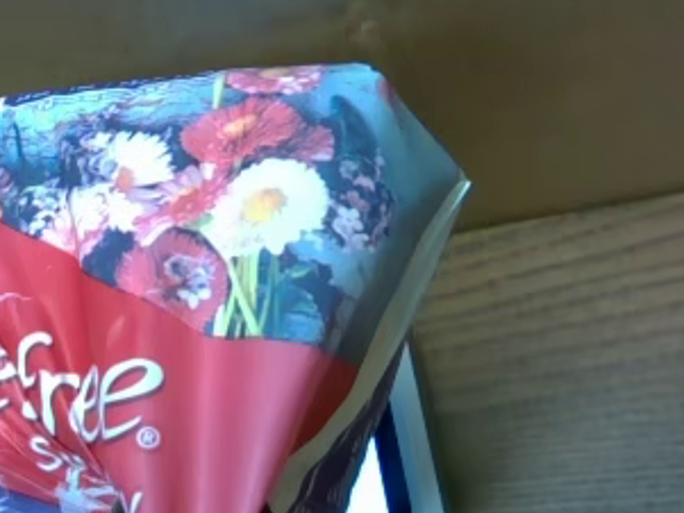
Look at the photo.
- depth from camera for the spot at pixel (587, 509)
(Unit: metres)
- Roughly 0.257 m.
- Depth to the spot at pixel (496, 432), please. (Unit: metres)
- Roughly 0.277 m.
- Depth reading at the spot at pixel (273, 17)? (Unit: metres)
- Roughly 0.225 m.
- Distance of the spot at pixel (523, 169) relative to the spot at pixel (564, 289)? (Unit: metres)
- Roughly 0.048 m.
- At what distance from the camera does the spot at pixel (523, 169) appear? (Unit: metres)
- Roughly 0.292 m.
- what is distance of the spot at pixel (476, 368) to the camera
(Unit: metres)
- Roughly 0.290 m.
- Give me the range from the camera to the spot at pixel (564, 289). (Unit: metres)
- Roughly 0.297 m.
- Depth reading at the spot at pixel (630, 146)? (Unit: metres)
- Roughly 0.285 m.
